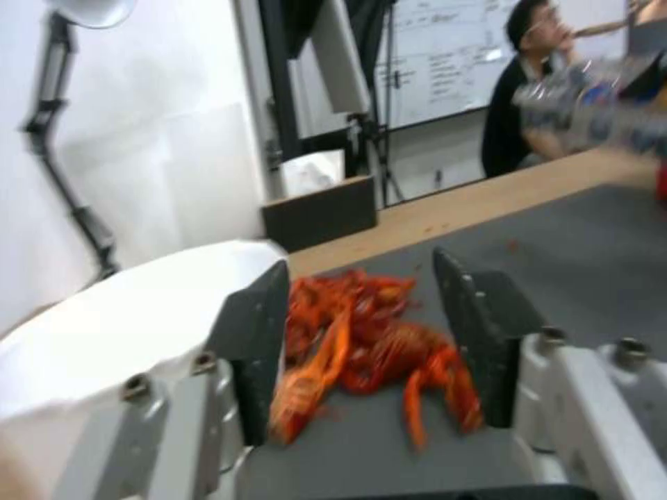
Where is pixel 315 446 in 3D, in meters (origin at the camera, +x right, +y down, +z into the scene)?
(-0.013, 0.105, 0.246)

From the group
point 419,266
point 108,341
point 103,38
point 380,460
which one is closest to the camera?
point 380,460

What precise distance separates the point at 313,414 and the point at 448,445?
0.335 ft

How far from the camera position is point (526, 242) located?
18.38 inches

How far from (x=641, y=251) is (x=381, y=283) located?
0.299 meters

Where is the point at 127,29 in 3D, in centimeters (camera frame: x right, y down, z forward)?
(-38.8, -31.6, 62.9)

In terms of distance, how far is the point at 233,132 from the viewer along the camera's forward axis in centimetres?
66.1

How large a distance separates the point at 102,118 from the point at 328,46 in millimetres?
916

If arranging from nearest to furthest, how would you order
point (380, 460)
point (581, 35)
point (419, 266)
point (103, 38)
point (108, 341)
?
1. point (380, 460)
2. point (108, 341)
3. point (419, 266)
4. point (103, 38)
5. point (581, 35)

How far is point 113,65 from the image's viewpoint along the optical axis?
0.636 meters

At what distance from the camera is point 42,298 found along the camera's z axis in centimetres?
68.3

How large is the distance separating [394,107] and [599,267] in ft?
7.862

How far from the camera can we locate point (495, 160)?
2004mm

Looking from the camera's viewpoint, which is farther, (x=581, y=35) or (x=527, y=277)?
(x=581, y=35)

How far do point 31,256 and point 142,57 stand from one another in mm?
371

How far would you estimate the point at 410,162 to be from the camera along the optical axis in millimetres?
2977

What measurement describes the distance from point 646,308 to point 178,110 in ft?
2.433

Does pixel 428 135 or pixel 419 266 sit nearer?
pixel 419 266

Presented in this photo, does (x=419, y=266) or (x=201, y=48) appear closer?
(x=419, y=266)

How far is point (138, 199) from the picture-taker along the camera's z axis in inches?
27.13

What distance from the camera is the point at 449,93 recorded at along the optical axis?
106.18 inches

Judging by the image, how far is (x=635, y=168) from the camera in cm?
66.3

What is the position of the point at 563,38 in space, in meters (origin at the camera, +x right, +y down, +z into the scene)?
(1.210, -0.847, 1.760)
